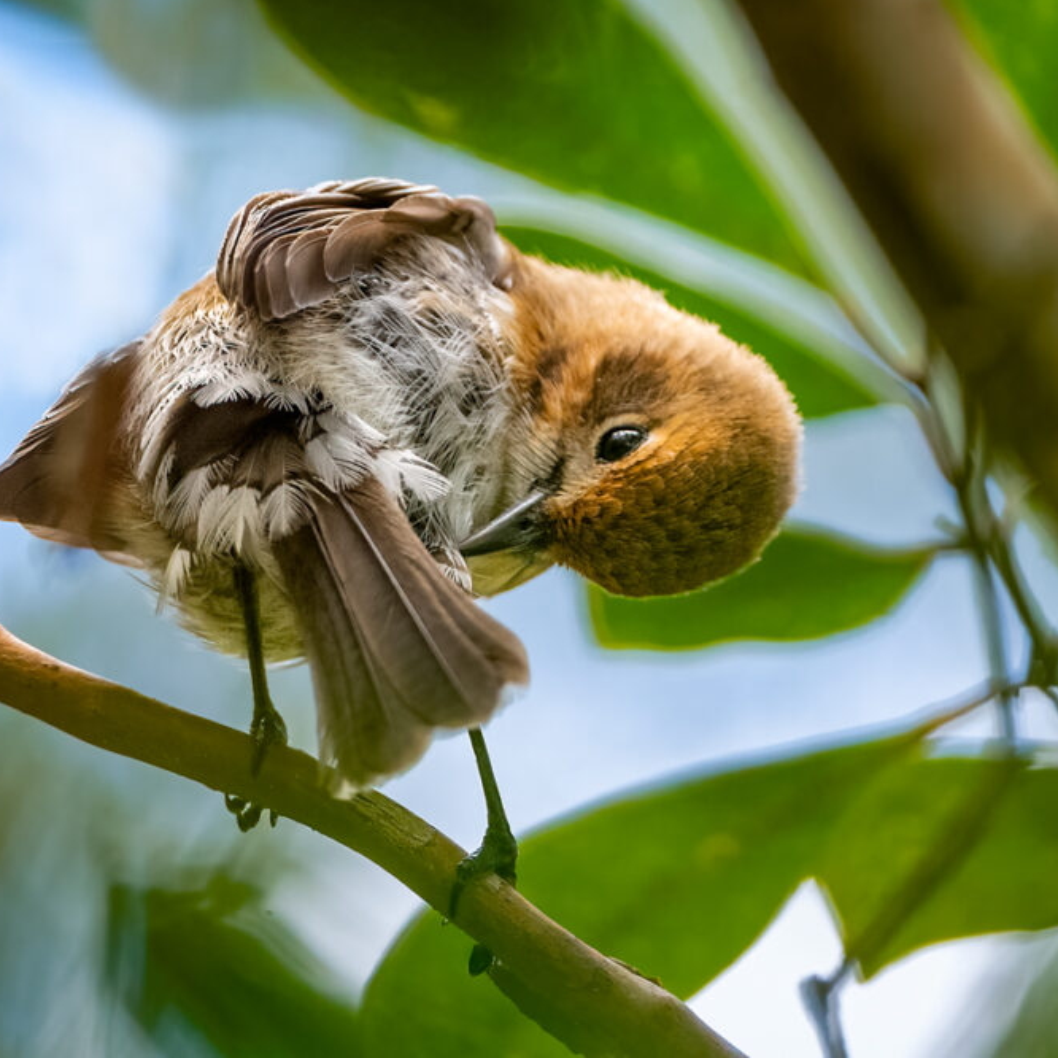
* **nearest pick (the spot at pixel 339,801, the spot at pixel 301,215):** The spot at pixel 339,801
* **lens-to-bird @ 404,458 distance:** 22 centimeters
* **the green leaf @ 636,895 depth:** 20 centimeters
* **further back: the spot at pixel 837,40 or the spot at pixel 796,849:** The spot at pixel 796,849
* **estimated 3D distance, the green leaf @ 636,895 to the bird @ 404,458:** 5 centimeters
* **the spot at pixel 301,215 distance from the spot at pixel 339,801:** 7 centimeters
